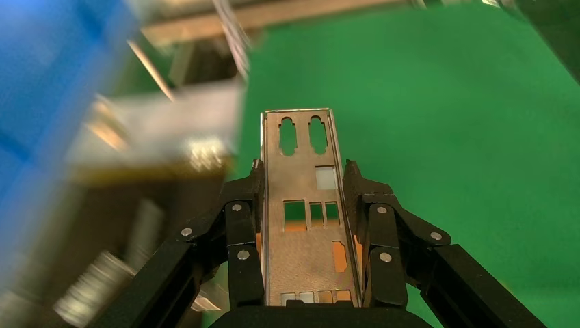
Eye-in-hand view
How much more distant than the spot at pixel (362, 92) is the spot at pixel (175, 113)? Around 23.4 centimeters
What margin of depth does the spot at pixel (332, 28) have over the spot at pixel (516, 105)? Around 16.7 centimeters
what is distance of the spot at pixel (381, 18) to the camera Around 61.1 centimeters
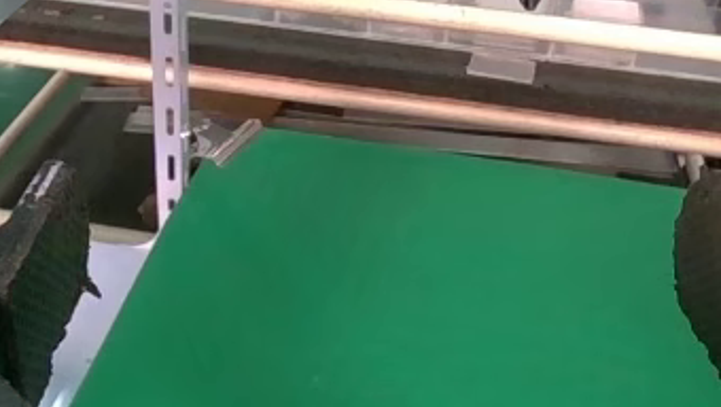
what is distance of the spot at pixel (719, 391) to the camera Around 61.5 centimeters
